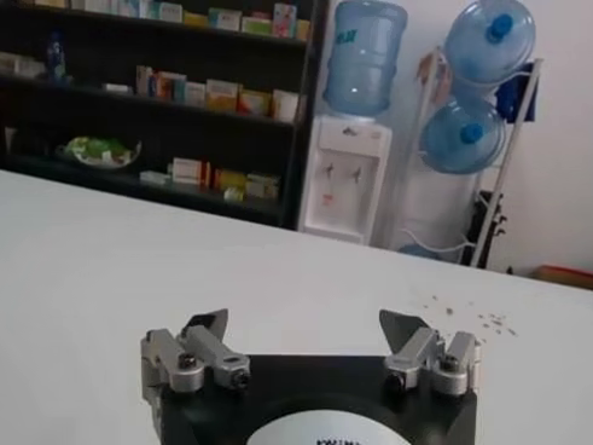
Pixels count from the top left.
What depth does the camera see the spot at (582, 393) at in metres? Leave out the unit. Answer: 0.38
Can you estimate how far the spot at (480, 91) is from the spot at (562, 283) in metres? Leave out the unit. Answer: 1.03
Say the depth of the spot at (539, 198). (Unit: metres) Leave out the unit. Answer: 1.84
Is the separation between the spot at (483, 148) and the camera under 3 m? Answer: Yes
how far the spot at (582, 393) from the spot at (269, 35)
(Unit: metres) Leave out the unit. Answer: 1.55
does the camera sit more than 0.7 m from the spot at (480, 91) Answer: Yes
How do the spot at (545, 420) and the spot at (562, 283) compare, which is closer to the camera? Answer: spot at (545, 420)
